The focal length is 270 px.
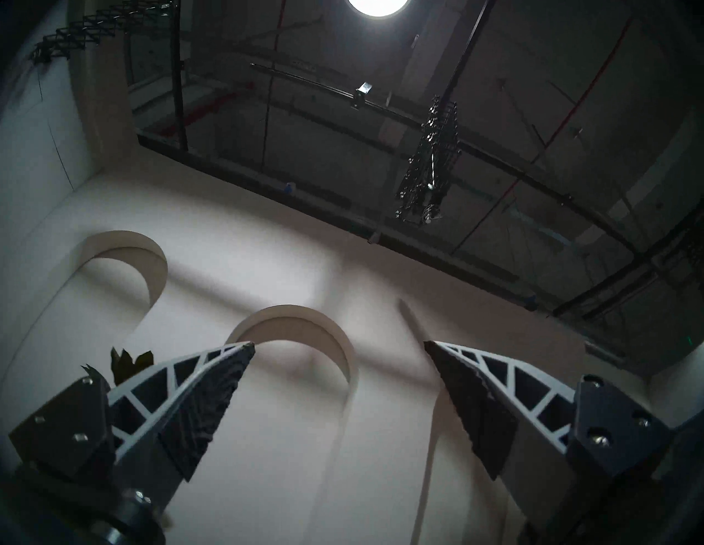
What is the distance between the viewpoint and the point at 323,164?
3.376 meters

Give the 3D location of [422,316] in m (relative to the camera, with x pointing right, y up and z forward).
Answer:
(0.517, -0.325, 1.954)

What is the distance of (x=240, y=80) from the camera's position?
282.6 centimetres

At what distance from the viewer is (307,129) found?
3.057 m

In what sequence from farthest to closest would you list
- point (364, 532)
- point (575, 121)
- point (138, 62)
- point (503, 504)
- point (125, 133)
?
1. point (138, 62)
2. point (125, 133)
3. point (575, 121)
4. point (503, 504)
5. point (364, 532)

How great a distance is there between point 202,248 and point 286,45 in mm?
1900

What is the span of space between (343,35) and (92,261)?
2552mm

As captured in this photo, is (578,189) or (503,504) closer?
(503,504)

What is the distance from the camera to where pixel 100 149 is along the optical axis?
168.6cm

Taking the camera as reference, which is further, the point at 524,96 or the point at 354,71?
the point at 354,71

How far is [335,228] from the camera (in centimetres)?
222.0

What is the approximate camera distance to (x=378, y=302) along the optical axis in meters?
1.915

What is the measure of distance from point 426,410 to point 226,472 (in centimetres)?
117.1

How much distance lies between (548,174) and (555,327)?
1.392 meters

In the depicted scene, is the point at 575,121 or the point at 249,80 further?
the point at 249,80

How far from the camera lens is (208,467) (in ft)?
4.016

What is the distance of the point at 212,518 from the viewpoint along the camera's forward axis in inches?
42.62

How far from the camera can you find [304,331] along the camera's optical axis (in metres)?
1.831

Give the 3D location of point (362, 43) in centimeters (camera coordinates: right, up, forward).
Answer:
(8.8, 178.0, 185.3)

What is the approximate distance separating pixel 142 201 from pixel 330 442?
2124 millimetres

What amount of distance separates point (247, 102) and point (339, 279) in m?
2.794

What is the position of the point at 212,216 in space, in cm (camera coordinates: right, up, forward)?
(-104.5, 42.4, 192.6)

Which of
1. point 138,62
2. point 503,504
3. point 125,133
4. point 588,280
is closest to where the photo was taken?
point 503,504
